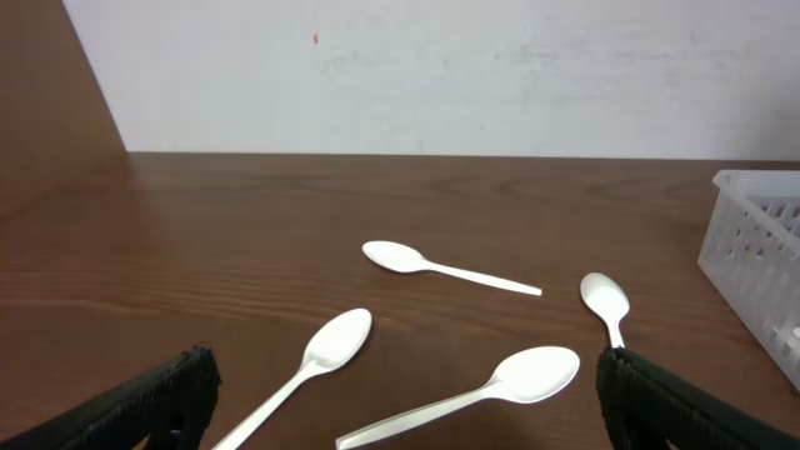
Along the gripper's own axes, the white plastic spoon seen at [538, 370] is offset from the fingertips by 92 mm to the right, 137 mm down and 133 mm forward.
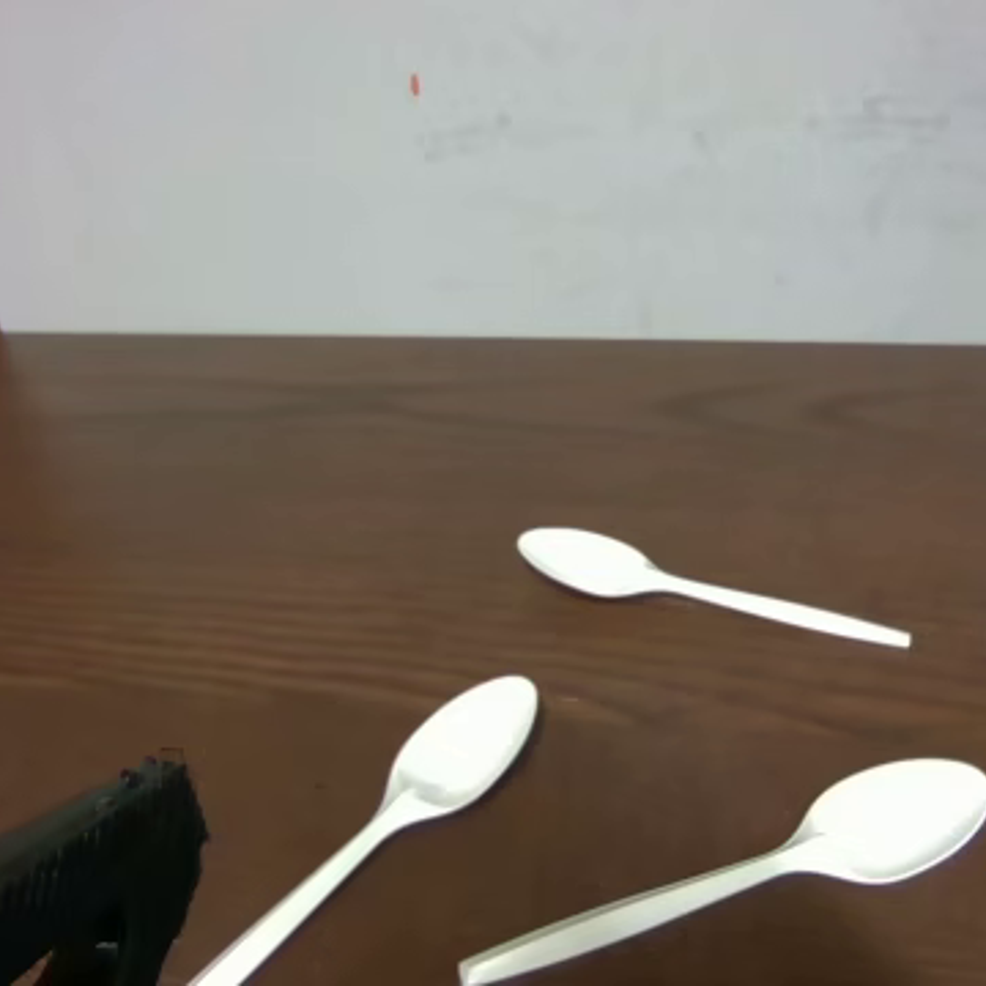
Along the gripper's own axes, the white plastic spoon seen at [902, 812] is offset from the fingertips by 92 mm to the right, 137 mm down and 133 mm forward.
